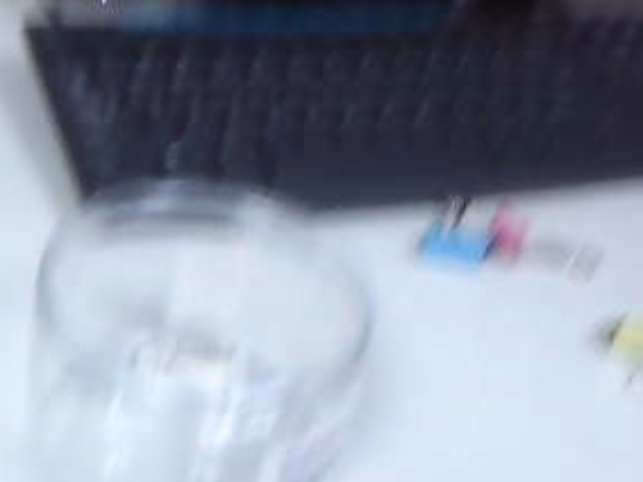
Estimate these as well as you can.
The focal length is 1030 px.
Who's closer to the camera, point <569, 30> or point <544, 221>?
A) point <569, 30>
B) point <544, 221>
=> B
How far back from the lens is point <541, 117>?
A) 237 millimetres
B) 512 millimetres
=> B
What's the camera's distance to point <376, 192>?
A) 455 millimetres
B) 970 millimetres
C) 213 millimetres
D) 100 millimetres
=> A
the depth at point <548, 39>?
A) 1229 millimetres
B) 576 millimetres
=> B
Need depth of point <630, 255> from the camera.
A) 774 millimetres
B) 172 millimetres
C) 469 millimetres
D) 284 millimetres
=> C
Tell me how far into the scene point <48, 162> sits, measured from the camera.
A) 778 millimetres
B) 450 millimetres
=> B
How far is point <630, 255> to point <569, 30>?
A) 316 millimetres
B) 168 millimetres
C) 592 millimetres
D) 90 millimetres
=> B
